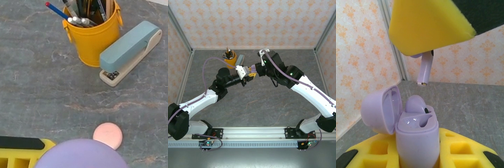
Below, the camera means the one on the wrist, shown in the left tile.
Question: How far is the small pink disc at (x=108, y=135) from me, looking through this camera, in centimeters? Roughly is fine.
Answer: The depth of the small pink disc at (x=108, y=135) is 44 cm.

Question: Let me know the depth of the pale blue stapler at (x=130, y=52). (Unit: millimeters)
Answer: The pale blue stapler at (x=130, y=52) is at a depth of 480 mm.

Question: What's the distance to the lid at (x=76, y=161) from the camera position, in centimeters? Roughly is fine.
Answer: Looking through the camera, the lid at (x=76, y=161) is about 10 cm away.

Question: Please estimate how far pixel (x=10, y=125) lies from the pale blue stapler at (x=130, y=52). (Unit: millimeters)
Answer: The estimated distance from the pale blue stapler at (x=130, y=52) to pixel (x=10, y=125) is 259 mm.

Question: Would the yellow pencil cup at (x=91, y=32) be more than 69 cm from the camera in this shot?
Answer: No

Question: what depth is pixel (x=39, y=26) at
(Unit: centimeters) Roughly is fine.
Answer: The z-distance from the camera to pixel (x=39, y=26) is 63 cm.

